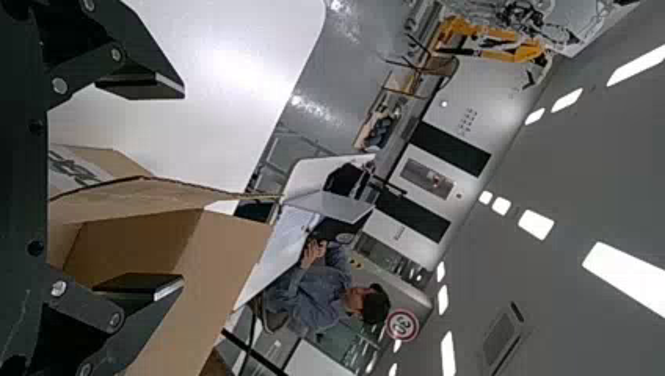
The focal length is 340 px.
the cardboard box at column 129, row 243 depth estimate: 0.28 m
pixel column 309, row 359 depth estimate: 10.64 m
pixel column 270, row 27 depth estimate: 0.41 m
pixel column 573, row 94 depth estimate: 6.13 m
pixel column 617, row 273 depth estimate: 2.64 m
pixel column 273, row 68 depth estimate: 0.46 m
